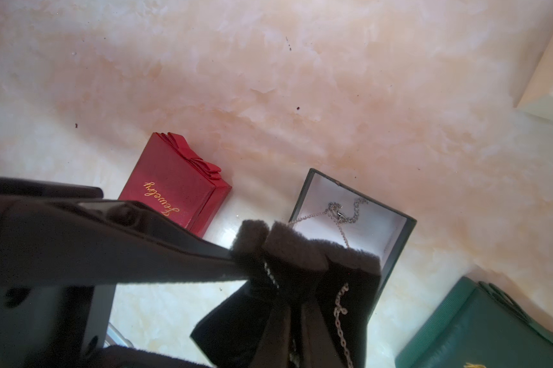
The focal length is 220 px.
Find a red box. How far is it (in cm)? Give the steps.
Location: (174, 182)
Opposite edges: (137, 161), (220, 204)
Apparent span = sqrt((220 - 137)^2 + (204 - 161)^2) = 93 px
Physical span: about 8.7 cm
Depth = focal length * physical span / apparent span = 220 * 8.7 / 93 = 20.6 cm
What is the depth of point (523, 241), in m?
0.15
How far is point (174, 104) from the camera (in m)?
0.24
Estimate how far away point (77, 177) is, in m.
0.27
